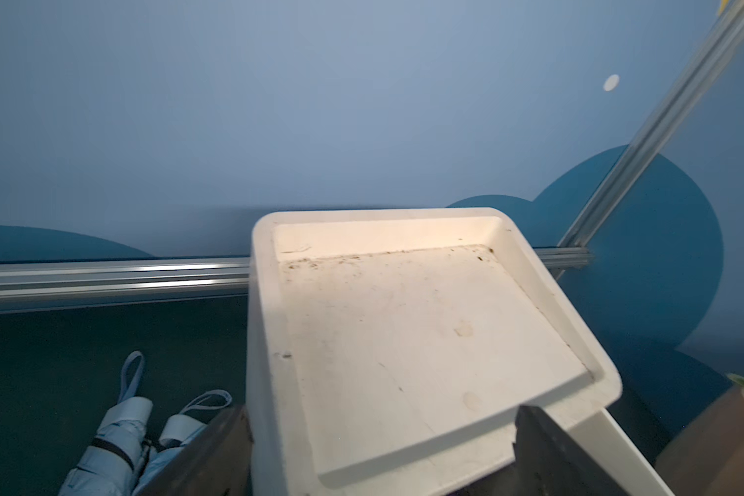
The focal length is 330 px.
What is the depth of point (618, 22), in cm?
44.3
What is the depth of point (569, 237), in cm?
74.7
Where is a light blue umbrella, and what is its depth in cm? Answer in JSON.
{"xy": [107, 470], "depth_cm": 29.6}
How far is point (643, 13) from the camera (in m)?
0.45
